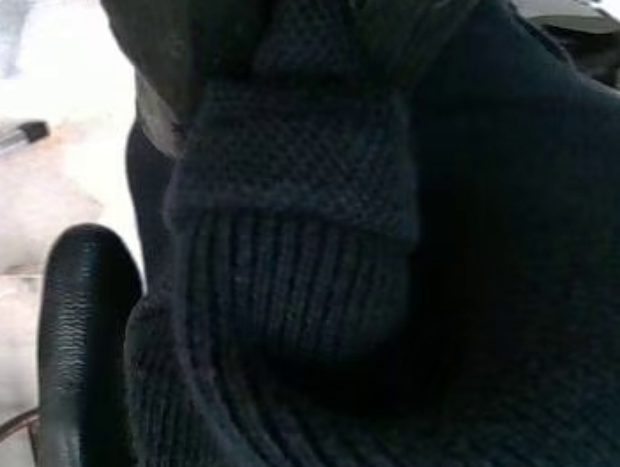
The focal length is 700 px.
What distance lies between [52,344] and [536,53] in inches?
3.83

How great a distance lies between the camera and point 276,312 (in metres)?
0.060

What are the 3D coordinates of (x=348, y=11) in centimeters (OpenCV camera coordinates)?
(0.3, -2.0, 6.3)

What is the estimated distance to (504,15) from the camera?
101 mm

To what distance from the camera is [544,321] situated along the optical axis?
70 mm

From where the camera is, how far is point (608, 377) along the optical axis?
68 mm

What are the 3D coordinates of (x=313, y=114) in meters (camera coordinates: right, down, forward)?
(0.000, -0.010, 0.062)

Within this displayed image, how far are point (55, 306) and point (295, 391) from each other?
0.290 feet

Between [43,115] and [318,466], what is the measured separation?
93.9 centimetres

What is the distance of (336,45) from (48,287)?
10.9cm

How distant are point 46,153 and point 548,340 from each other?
0.963 metres

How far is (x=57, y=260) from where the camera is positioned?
14.1 cm

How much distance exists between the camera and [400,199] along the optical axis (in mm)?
64

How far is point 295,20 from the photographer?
6.2 cm

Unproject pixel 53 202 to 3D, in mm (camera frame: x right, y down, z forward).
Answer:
(-373, -44, 986)

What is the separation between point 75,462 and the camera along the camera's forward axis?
0.124 m

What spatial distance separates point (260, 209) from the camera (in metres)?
0.058
